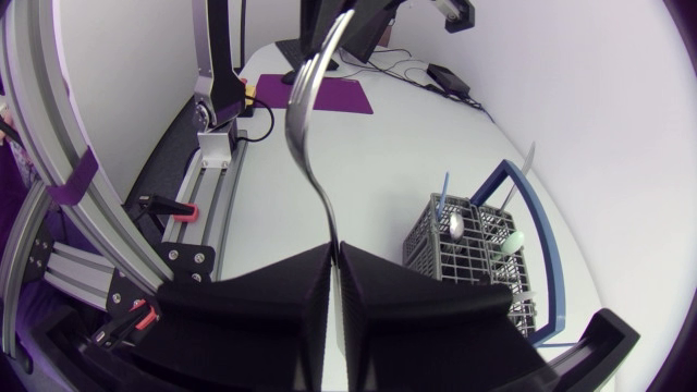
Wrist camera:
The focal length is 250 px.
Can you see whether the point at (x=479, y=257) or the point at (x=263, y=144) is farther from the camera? The point at (x=263, y=144)
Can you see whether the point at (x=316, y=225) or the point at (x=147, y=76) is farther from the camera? The point at (x=147, y=76)
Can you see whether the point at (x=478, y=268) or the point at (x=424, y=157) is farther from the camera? The point at (x=424, y=157)
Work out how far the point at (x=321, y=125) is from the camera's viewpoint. 60.2 cm
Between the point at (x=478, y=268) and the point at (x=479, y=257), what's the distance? 1.7 cm
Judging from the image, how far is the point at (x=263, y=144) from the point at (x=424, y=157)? 38.0 cm
